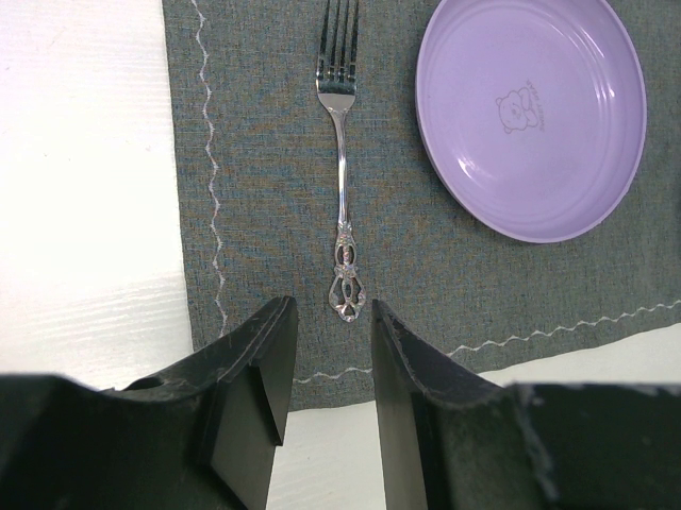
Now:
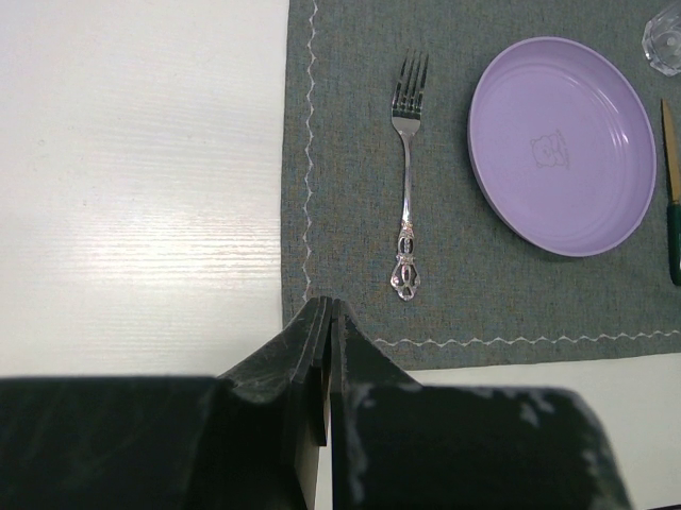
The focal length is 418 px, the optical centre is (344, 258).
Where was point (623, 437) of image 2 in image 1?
hidden
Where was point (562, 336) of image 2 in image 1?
[535, 331]
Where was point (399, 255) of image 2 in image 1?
[338, 267]
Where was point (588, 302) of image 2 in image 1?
[566, 287]
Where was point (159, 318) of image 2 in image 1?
hidden
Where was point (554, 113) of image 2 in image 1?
[524, 60]
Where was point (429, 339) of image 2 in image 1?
hidden
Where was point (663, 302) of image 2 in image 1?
[649, 274]
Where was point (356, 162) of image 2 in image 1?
[275, 155]
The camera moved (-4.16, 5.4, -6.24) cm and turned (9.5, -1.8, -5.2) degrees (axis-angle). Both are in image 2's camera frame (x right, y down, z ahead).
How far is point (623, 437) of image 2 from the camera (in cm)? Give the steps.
Match in image 1: hidden, so can't triangulate
Depth by eye ≈ 37.4 cm
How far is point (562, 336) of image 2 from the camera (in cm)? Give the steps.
Match in image 1: (535, 331)
Lens distortion: small
Without the rotation = (535, 331) rotated by (-9.5, 1.8, 5.2) degrees = (550, 426)
Parallax in y = 426 - 336 = 90 px
Pixels from centre = 426 - 258 = 168 px
Depth = (focal length * move down - pixels from centre * move ahead) / parallax = (418 * 5.4 - 168 * (-6.24)) / 90 = (2257.2 - (-1048.32)) / 90 = 3305.52 / 90 = 36.7 cm
